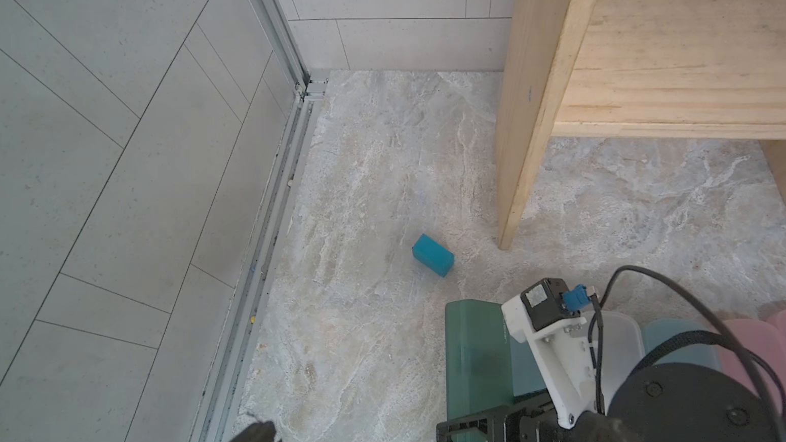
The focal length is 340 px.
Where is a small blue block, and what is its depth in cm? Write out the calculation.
Position in the image: (431, 252)
Endpoints: (415, 243), (451, 267)
Apparent size = sqrt((451 - 415)^2 + (267 - 243)^2) = 43 px
Physical size ≈ 5.3 cm
Depth = focal length * physical size / apparent size = 340 * 5.3 / 43 = 41.9 cm
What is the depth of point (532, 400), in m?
0.234
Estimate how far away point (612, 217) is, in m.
0.456
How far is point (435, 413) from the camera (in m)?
0.371
